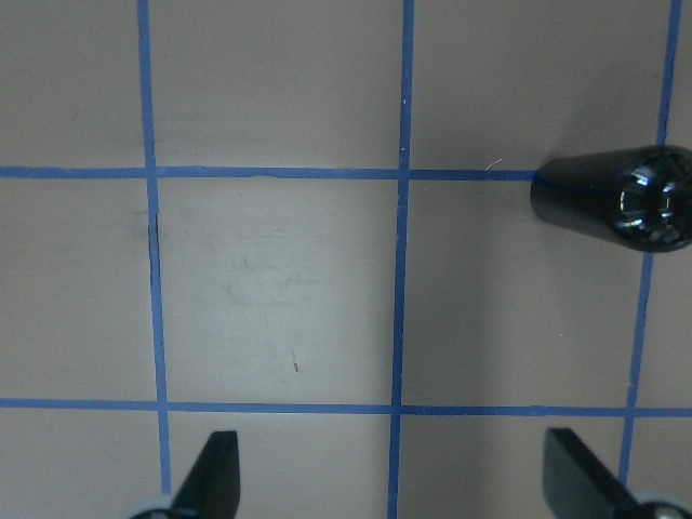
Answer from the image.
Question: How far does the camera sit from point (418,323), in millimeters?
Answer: 503 millimeters

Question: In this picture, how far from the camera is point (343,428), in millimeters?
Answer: 522 millimeters

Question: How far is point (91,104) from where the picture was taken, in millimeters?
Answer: 470 millimeters

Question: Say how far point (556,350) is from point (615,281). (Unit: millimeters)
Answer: 90 millimeters

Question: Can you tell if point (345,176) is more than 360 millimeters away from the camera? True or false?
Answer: true

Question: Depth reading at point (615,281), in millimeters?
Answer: 494 millimeters

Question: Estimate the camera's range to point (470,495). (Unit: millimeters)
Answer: 533 millimeters

